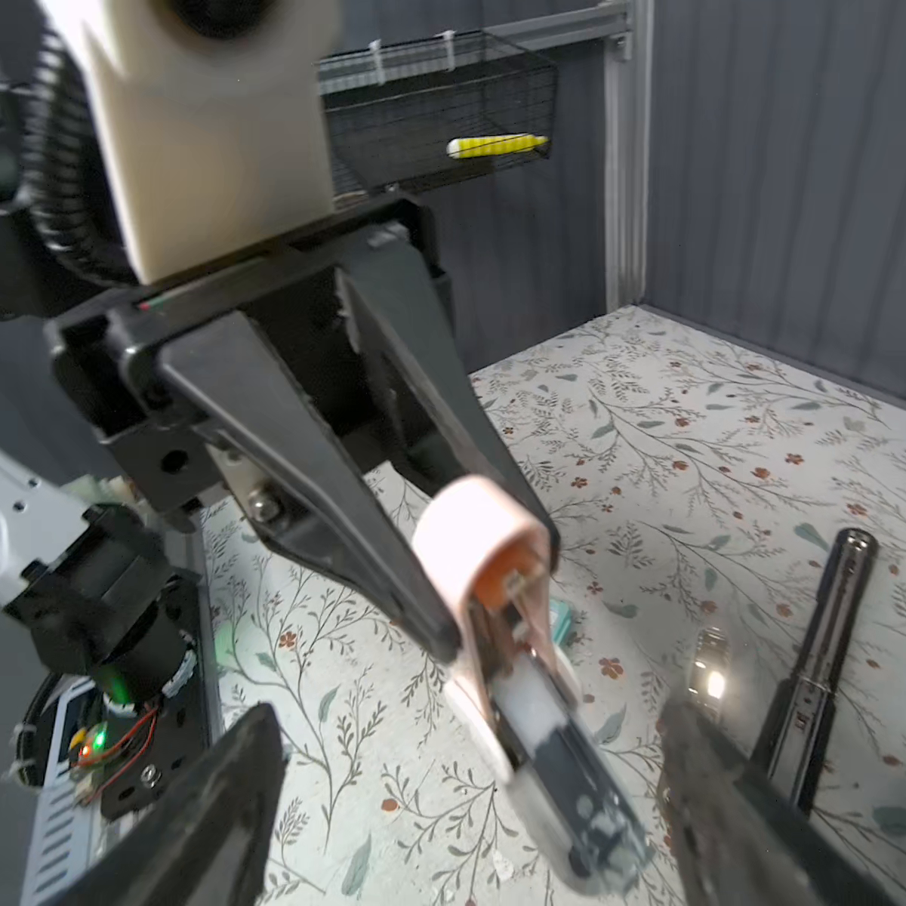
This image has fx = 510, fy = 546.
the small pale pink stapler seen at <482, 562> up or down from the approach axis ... up
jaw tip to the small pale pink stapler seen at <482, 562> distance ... 3.3 centimetres
